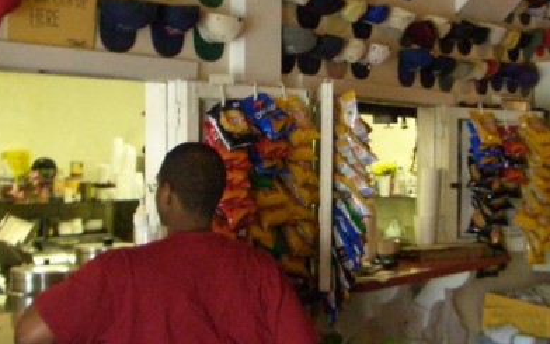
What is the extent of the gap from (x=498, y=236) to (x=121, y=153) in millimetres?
2725

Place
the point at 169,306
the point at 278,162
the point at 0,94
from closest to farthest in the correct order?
the point at 169,306 < the point at 278,162 < the point at 0,94

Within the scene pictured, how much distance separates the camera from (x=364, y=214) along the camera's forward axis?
407 centimetres

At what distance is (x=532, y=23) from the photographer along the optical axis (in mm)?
5942

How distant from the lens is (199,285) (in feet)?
7.75

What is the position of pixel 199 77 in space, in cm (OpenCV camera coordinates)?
(-28, -35, 373)

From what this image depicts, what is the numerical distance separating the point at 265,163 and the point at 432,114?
1.72 m

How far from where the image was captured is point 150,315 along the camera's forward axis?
232 centimetres

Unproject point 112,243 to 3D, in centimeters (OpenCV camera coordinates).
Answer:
(-101, 45, 630)

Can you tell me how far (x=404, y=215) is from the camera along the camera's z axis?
18.7 ft

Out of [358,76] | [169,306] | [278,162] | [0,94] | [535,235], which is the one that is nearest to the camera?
[169,306]

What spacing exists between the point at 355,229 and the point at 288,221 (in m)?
0.37

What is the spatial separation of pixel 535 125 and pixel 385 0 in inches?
53.8

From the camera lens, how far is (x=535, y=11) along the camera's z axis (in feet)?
19.0

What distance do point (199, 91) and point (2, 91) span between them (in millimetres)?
3233

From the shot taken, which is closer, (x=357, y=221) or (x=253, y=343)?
(x=253, y=343)

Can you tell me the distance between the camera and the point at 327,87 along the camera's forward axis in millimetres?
3919

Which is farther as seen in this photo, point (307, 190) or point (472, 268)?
point (472, 268)

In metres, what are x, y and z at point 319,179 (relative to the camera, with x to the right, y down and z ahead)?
(0.18, 0.03, 3.97)

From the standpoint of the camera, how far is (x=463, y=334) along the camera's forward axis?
17.3ft

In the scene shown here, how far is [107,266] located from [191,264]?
0.19 metres

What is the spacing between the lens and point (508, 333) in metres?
5.29

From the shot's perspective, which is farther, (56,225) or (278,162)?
(56,225)
